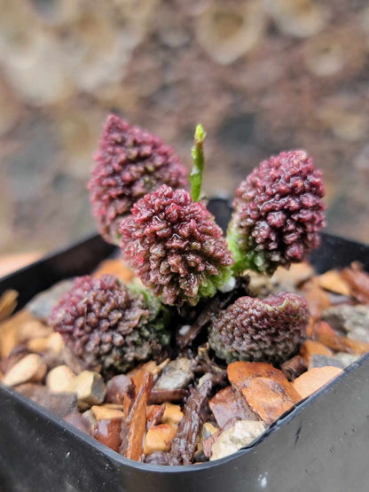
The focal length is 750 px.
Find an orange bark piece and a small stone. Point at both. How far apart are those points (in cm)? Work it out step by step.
Orange bark piece: at (138, 419), depth ≈ 14.3 cm
Small stone: at (51, 399), depth ≈ 15.8 cm
Offset in the image plane ≈ 1.9 cm
Depth offset = 15.8 − 14.3 = 1.5 cm
Straight-line distance = √(offset in the image plane² + depth offset²) = √(1.9² + 1.5²) = 2.4 cm
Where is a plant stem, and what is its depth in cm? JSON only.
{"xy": [197, 163], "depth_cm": 15.5}
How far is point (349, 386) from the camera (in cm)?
13.8
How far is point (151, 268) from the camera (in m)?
0.143
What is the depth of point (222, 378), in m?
0.152
